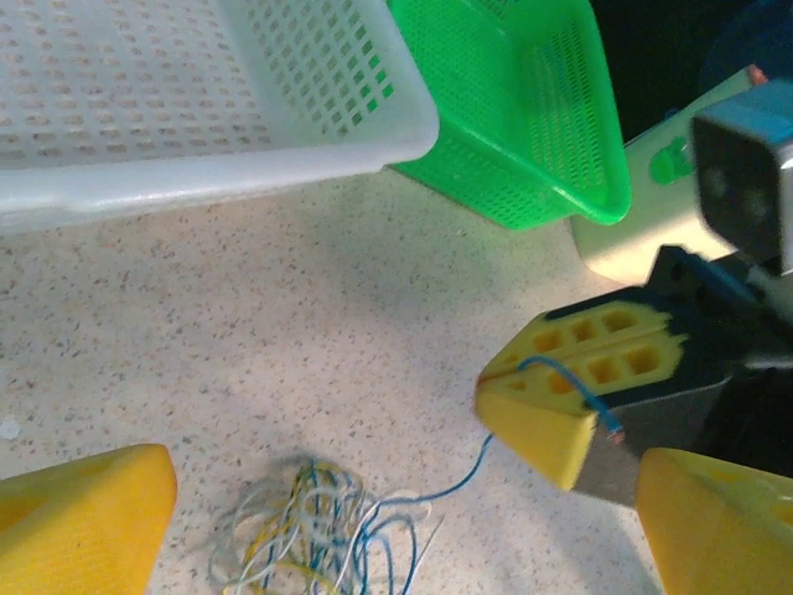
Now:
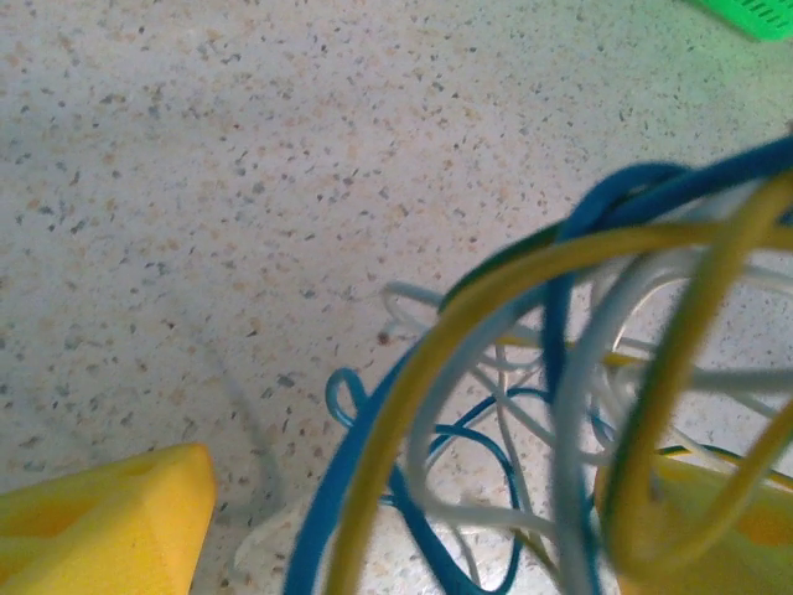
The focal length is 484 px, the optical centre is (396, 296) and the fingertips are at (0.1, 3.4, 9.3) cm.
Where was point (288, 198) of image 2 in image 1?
[196, 336]
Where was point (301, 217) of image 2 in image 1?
[203, 347]
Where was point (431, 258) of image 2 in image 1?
[278, 370]
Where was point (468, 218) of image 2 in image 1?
[304, 346]
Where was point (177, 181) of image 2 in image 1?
[133, 327]
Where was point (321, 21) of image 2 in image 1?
[224, 230]
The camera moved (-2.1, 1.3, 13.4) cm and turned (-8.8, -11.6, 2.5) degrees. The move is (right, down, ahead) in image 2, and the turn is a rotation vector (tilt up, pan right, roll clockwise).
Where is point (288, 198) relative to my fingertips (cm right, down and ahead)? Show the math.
In image 1: (196, 336)
Lens distortion: small
With the camera's turn undone = (196, 336) rotated by (8.8, 11.6, -2.5) degrees = (304, 267)
Parallax in y = 267 - 198 = 69 px
Pixels from centre = 267 - 296 = -29 px
Depth = (focal length * move down - pixels from centre * move ahead) / parallax = (484 * 1.3 - (-29) * 13.4) / 69 = (629.2 - (-388.6)) / 69 = 1017.8 / 69 = 14.8 cm
Right of the camera = (x - centre x) * depth / focal length = (288 - 396) * 14.8 / 484 = -3.3 cm
Down from the camera = (y - centre y) * depth / focal length = (198 - 296) * 14.8 / 484 = -3.0 cm
Offset = (right, down, depth) - fingertips = (-3.3, -3.0, 14.8) - (0.1, 3.4, 9.3) = (-3.4, -6.4, 5.5) cm
Would closing now pinch that exact spot? no
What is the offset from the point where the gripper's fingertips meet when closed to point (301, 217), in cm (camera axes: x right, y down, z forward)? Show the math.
In image 1: (203, 347)
Lens distortion: small
With the camera's turn undone = (203, 347) rotated by (8.8, 11.6, -2.5) degrees = (311, 277)
Parallax in y = 277 - 217 = 60 px
Pixels from centre = 277 - 296 = -19 px
Depth = (focal length * move down - pixels from centre * move ahead) / parallax = (484 * 1.3 - (-19) * 13.4) / 60 = (629.2 - (-254.6)) / 60 = 883.8 / 60 = 14.7 cm
Right of the camera = (x - centre x) * depth / focal length = (301 - 396) * 14.7 / 484 = -2.9 cm
Down from the camera = (y - centre y) * depth / focal length = (217 - 296) * 14.7 / 484 = -2.4 cm
Offset = (right, down, depth) - fingertips = (-2.9, -2.4, 14.7) - (0.1, 3.4, 9.3) = (-3.0, -5.8, 5.4) cm
Would closing now pinch that exact spot? no
